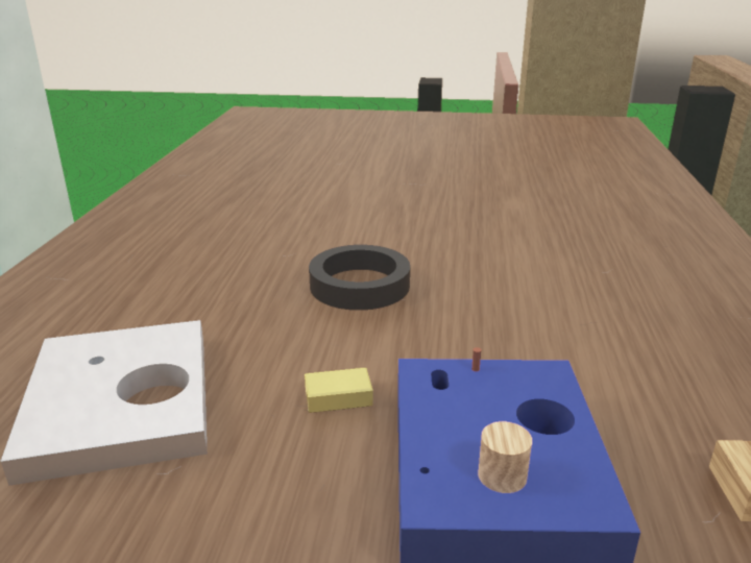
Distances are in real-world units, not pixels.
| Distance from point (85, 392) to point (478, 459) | 29.5 cm |
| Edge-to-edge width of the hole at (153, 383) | 5.4 cm |
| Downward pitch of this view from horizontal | 27° |
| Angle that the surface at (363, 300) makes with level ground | 90° |
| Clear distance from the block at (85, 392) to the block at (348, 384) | 7.6 cm |
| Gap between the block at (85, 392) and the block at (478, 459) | 13.4 cm |
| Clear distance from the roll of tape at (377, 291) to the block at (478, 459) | 14.5 cm |
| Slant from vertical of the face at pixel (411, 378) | 90° |
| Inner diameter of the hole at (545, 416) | 3.8 cm |
